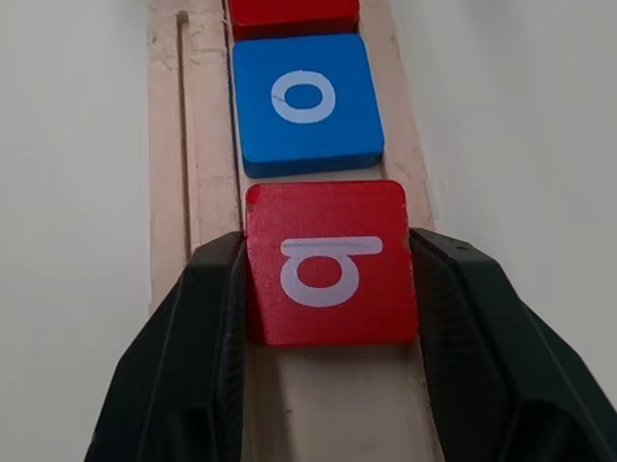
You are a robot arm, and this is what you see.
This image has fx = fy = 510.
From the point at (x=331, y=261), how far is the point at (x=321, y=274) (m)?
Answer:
0.003 metres.
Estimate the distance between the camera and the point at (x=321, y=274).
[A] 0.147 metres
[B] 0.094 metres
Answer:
[B] 0.094 metres
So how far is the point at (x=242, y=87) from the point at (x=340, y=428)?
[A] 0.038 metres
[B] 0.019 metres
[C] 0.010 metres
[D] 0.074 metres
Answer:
[D] 0.074 metres
